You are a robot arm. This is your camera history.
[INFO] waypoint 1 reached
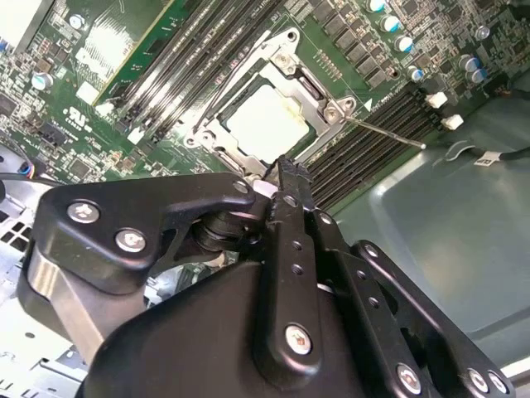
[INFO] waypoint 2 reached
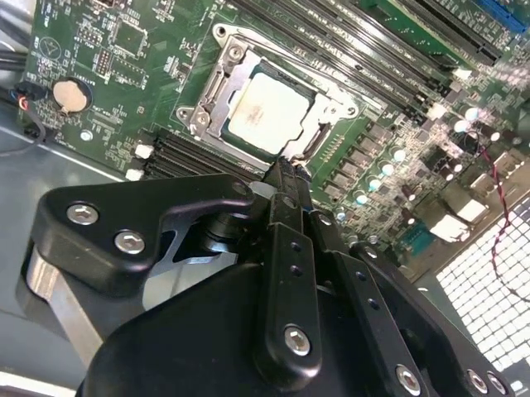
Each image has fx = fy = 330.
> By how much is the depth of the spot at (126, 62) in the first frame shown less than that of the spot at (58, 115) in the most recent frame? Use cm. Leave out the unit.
4.6
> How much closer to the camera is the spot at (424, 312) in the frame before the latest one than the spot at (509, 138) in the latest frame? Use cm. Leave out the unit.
11.9
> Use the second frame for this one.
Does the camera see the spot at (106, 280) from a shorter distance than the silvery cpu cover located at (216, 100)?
yes
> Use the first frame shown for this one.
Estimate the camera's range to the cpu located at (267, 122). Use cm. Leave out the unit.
21.2
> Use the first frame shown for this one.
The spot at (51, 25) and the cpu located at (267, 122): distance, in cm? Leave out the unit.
13.8
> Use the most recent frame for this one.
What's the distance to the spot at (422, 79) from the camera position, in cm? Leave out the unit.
20.0
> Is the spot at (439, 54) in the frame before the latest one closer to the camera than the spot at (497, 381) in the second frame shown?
no
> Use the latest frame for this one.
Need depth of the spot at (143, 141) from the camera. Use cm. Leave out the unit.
20.7
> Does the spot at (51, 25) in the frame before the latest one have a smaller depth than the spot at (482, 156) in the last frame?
yes
